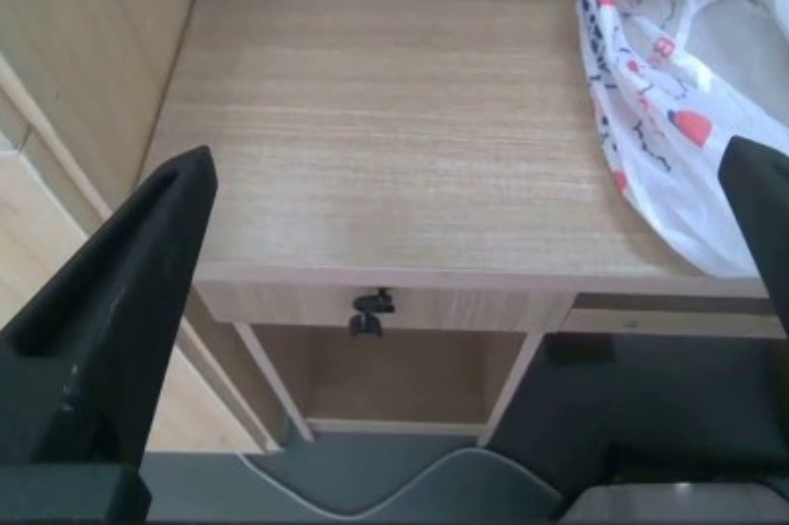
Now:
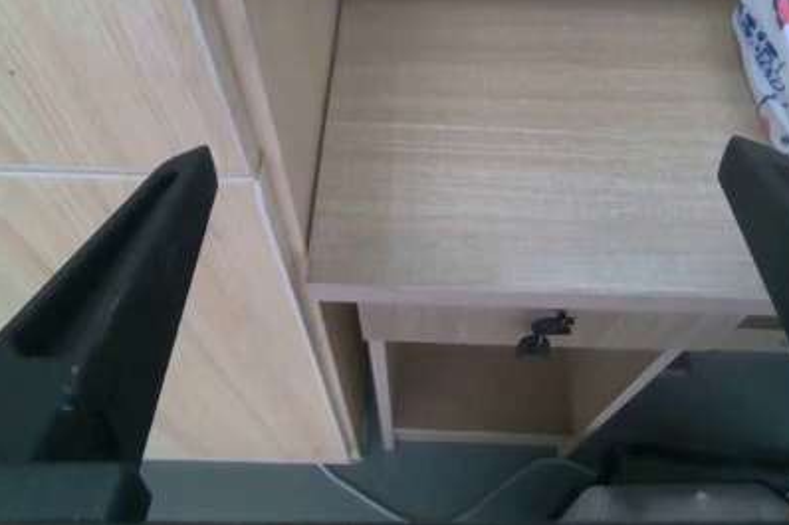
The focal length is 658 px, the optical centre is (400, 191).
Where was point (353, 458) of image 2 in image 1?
[269, 449]
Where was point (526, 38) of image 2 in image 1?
[374, 23]
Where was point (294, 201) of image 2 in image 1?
[92, 178]
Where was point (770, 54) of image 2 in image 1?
[597, 36]
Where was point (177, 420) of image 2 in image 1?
hidden
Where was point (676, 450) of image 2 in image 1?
[595, 440]
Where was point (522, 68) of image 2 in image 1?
[364, 52]
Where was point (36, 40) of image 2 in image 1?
out of view
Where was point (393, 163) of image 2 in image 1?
[221, 144]
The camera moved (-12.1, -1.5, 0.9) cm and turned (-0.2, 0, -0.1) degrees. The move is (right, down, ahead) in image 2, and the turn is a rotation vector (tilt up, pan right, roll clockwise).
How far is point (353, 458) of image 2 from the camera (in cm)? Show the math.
Same point in image 1: (269, 449)
Lens distortion: small
With the camera's turn undone = (269, 449) rotated by (0.2, 0, 0.1) degrees = (269, 446)
Disparity in x = 269 - 353 = -84 px
Pixels from centre = 269 - 400 = -131 px
Depth = (focal length * move right - pixels from centre * move ahead) / disparity = (658 * (-12.1) - (-131) * 0.9) / (-84) = (-7961.8 - (-117.9)) / (-84) = -7843.9 / (-84) = 93.4 cm
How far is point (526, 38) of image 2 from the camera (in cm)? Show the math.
Same point in image 1: (374, 23)
Lens distortion: small
With the camera's turn undone = (374, 23) rotated by (0.2, 0, 0.1) degrees = (374, 21)
Disparity in x = 374 - 526 = -152 px
Pixels from centre = 374 - 400 = -26 px
Depth = (focal length * move right - pixels from centre * move ahead) / disparity = (658 * (-12.1) - (-26) * 0.9) / (-152) = (-7961.8 - (-23.4)) / (-152) = -7938.4 / (-152) = 52.2 cm
